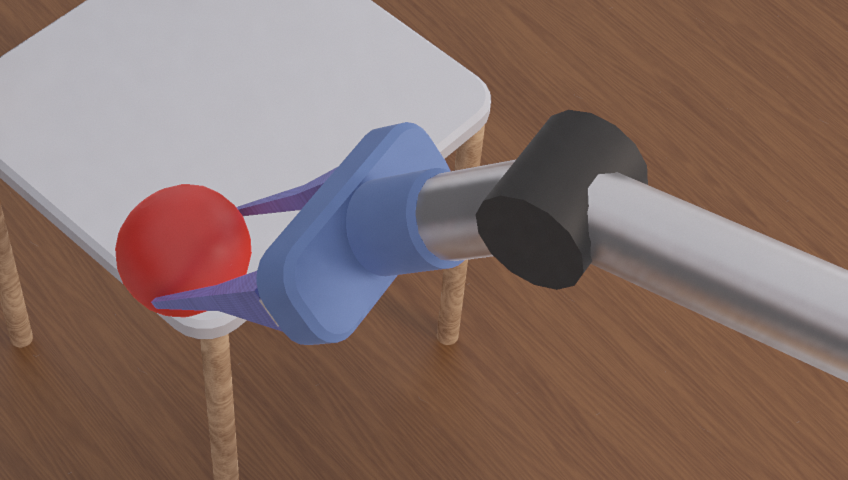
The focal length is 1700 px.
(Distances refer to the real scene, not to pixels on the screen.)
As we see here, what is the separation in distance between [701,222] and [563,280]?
6.8 centimetres

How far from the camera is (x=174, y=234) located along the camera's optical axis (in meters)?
0.886

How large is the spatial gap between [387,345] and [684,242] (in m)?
1.493

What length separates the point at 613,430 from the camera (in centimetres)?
211.0

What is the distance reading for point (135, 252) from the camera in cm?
89.2

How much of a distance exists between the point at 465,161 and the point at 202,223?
99.9 cm

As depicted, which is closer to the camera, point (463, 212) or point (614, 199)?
point (614, 199)

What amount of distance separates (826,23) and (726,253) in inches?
76.96

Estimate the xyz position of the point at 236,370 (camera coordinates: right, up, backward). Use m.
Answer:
(-0.235, -0.163, -2.133)

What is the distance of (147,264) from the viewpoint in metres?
0.889

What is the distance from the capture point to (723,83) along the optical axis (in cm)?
246.3

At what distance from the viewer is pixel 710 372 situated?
7.113 ft

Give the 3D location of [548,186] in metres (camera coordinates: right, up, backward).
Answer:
(0.052, 0.022, -0.707)

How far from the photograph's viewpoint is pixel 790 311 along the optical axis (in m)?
0.664

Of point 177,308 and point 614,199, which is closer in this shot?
point 614,199

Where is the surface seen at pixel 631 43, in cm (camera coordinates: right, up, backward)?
(30.4, 28.8, -250.1)

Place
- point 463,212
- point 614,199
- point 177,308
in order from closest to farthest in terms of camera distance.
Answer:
point 614,199 < point 463,212 < point 177,308

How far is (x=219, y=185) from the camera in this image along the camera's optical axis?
67.85 inches

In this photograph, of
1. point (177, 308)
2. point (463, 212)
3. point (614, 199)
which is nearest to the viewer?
point (614, 199)

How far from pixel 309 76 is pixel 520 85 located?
2.222 ft

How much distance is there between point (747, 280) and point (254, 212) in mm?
339

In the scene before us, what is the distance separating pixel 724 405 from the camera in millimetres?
2140
